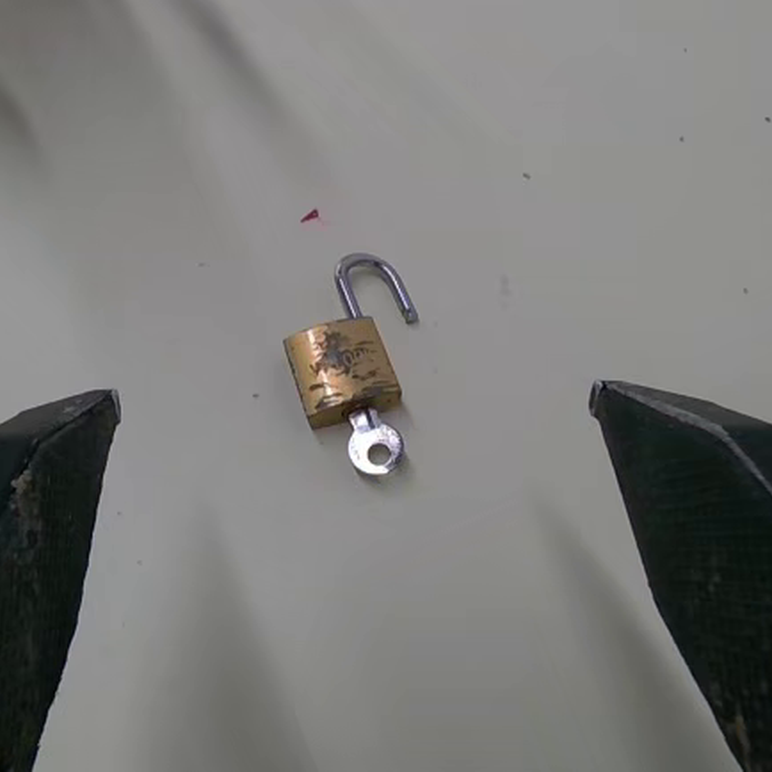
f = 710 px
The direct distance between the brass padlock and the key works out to 19 millimeters.
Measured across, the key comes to 13 millimeters.
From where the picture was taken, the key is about 174 millimeters away.
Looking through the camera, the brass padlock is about 173 millimeters away.
